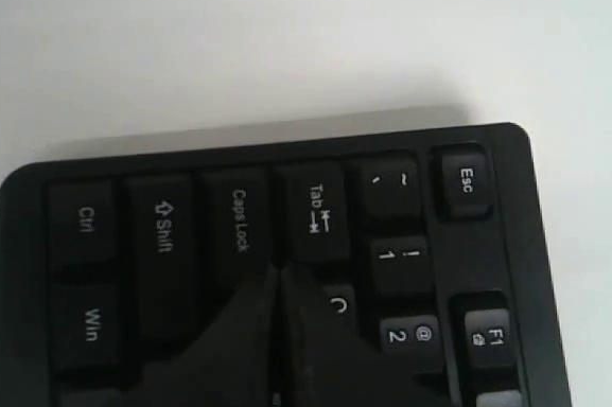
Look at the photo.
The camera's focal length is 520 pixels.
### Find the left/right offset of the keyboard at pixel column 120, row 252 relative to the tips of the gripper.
left by 0.038 m

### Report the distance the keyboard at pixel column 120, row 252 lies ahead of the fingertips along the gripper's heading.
approximately 0.012 m

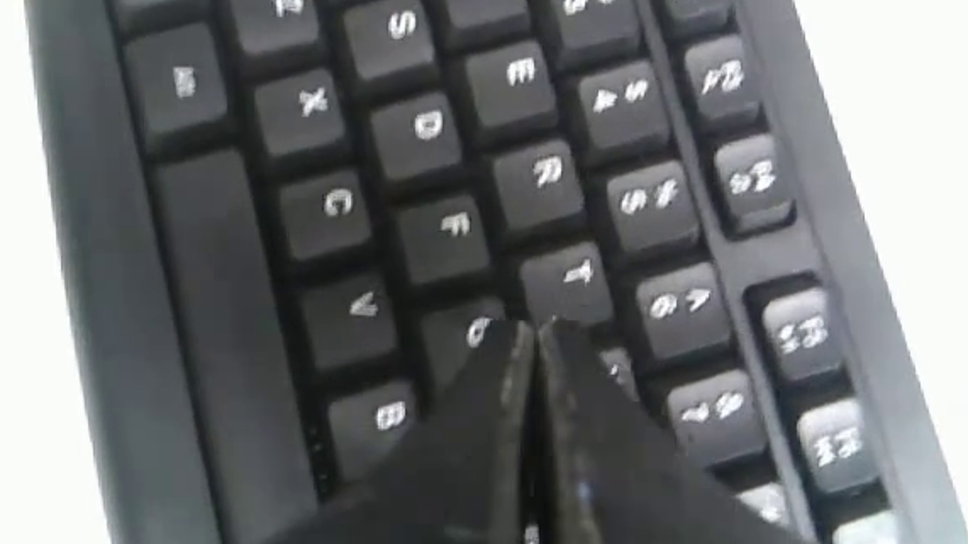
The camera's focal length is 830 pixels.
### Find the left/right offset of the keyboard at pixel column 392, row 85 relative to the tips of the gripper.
left by 0.025 m

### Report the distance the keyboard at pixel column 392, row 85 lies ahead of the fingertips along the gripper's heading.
approximately 0.049 m

